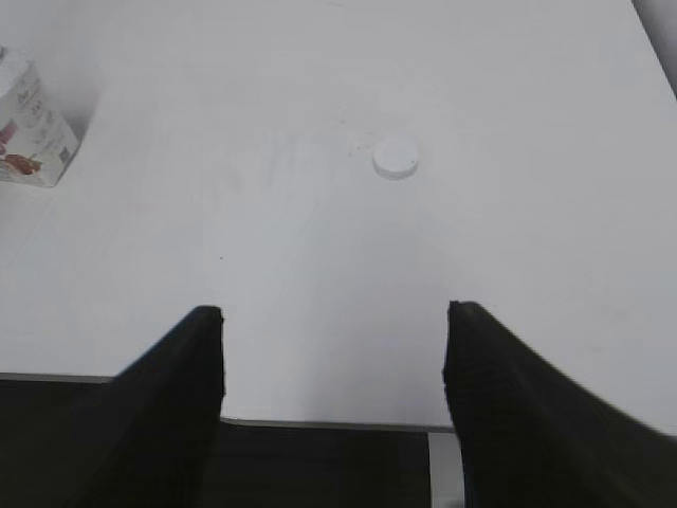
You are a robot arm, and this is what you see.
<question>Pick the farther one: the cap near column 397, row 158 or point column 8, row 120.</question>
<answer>The cap near column 397, row 158</answer>
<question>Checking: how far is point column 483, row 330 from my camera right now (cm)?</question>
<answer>About 10.1 cm</answer>
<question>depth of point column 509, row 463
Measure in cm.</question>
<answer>About 8.5 cm</answer>
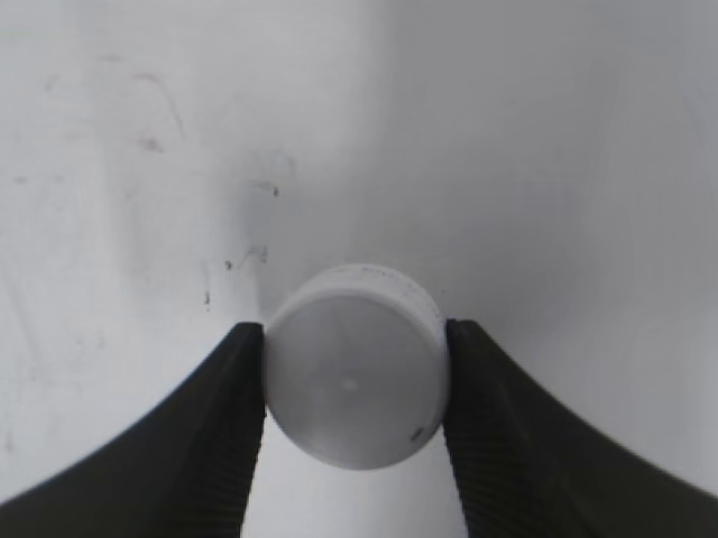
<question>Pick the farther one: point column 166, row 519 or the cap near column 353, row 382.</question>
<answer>The cap near column 353, row 382</answer>
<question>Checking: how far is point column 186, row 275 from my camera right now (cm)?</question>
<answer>About 13.4 cm</answer>
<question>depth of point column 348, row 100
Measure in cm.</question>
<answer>About 11.8 cm</answer>
